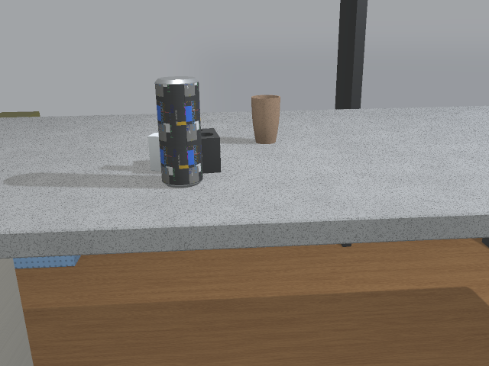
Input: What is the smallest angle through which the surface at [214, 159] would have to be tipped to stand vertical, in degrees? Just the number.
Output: 0
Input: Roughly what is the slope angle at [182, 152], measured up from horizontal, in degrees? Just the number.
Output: 90
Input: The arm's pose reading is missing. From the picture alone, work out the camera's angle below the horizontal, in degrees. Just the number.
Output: 18
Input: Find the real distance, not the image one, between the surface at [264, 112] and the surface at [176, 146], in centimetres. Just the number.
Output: 25.5
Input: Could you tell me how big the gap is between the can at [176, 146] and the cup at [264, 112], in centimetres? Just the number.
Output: 20.3
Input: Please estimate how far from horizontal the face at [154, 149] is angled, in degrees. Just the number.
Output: 90
